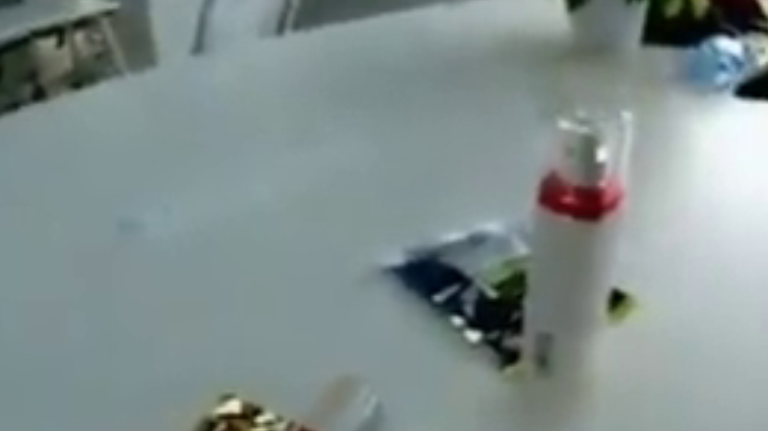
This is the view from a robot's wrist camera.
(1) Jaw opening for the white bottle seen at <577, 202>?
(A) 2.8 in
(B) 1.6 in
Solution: B
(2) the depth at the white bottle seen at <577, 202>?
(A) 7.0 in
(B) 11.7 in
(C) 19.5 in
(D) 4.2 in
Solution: B
